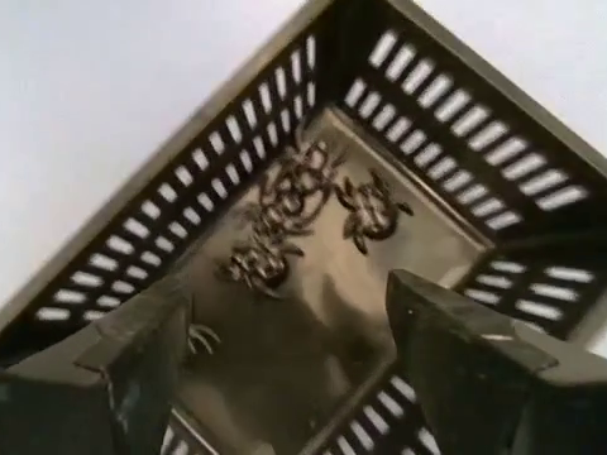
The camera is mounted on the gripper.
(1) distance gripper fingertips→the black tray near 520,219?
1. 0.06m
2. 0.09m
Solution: 2
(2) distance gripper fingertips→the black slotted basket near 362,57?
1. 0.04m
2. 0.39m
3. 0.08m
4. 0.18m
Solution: 3
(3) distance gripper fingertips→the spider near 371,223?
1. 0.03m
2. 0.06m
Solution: 2
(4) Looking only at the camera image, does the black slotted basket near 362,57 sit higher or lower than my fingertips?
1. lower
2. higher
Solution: 2
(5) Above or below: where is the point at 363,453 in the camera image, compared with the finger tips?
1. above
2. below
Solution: 2
